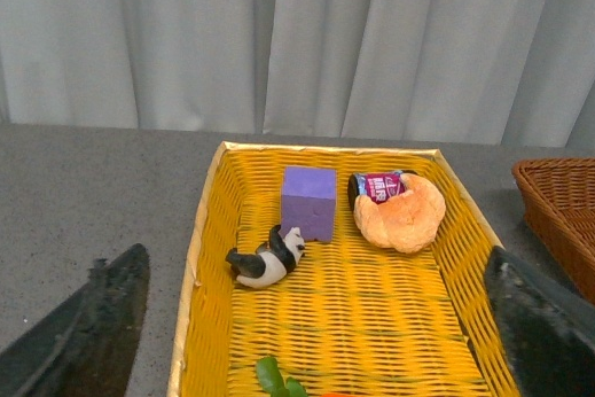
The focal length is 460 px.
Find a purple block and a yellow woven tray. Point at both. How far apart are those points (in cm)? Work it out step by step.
Purple block: at (310, 187), depth ≈ 48.5 cm
Yellow woven tray: at (368, 319), depth ≈ 42.2 cm
Difference across the image ≈ 13.0 cm
Depth difference = 48.5 - 42.2 = 6.3 cm
Straight-line distance = √(difference across the image² + depth difference²) = √(13.0² + 6.3²) = 14.4 cm
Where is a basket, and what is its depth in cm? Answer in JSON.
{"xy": [580, 201], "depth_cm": 57.7}
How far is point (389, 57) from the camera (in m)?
0.64
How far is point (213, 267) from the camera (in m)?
0.42
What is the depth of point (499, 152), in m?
0.72
